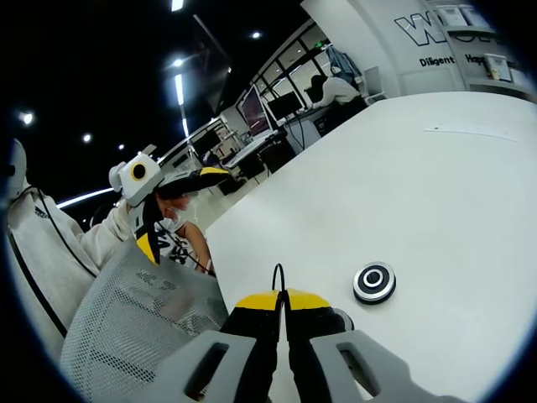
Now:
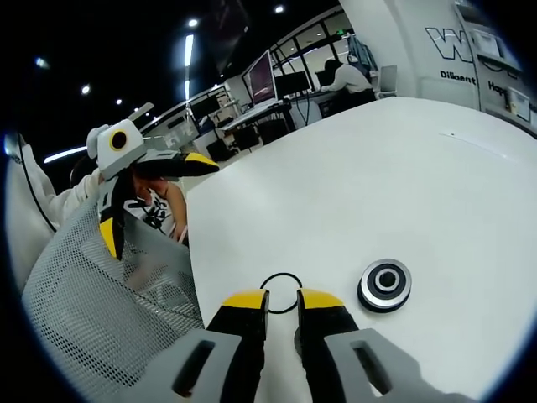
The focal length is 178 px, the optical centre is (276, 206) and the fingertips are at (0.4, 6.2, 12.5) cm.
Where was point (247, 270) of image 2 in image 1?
[266, 287]
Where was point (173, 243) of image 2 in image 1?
[199, 274]
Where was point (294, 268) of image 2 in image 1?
[302, 278]
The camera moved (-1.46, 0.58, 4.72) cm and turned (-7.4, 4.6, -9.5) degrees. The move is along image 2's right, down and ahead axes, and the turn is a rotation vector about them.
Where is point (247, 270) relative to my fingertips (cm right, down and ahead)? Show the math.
Match in image 1: (266, 287)
Lens distortion: too large to triangulate
Depth ~ 18.9 cm
Right of the camera ~ -3.3 cm
Down from the camera ~ 7.2 cm
From the fingertips = (right, down, depth) - fingertips = (-3.3, 7.2, 18.9) - (0.4, 6.2, 12.5) = (-3.7, 1.0, 6.4) cm
Between the fingers? no
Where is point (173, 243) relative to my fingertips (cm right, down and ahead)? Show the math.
Match in image 1: (199, 274)
Lens distortion: too large to triangulate
Depth ~ 25.9 cm
Right of the camera ~ -17.3 cm
Down from the camera ~ 6.1 cm
From the fingertips = (right, down, depth) - fingertips = (-17.3, 6.1, 25.9) - (0.4, 6.2, 12.5) = (-17.7, -0.1, 13.4) cm
Between the fingers? no
